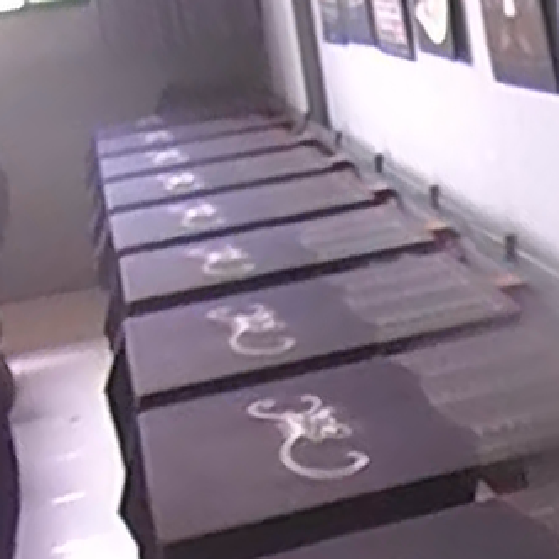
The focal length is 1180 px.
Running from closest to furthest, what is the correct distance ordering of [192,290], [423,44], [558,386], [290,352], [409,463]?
[409,463]
[558,386]
[290,352]
[192,290]
[423,44]

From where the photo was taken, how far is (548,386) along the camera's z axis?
151.8 cm

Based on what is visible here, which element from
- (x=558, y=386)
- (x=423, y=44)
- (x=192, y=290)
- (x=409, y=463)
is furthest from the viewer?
(x=423, y=44)

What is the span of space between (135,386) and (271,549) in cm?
48.5

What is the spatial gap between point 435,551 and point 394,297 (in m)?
0.814

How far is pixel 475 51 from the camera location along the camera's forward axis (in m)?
2.127

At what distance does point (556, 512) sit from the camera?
1.187 m

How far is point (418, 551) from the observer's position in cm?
118.8

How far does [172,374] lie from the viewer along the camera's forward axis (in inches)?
69.02

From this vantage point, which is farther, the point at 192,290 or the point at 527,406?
the point at 192,290

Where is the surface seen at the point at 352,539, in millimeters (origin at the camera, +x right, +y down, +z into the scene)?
(76, 266, 1235)

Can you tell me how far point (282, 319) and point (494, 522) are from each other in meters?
0.721

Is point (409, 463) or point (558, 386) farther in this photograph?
point (558, 386)

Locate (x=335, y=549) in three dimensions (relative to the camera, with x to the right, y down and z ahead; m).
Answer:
(0.059, 0.276, 1.235)

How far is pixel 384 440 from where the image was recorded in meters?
1.420

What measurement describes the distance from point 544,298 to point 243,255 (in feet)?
1.966

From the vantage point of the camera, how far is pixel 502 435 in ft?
4.616

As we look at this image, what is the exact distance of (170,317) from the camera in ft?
6.486

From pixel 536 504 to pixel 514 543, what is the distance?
8.4cm

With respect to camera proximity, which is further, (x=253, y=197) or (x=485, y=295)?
(x=253, y=197)

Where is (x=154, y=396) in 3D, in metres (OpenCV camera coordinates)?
(-0.174, 0.162, 1.684)

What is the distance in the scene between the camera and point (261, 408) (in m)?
1.562

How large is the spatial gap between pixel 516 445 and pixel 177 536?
0.398 metres
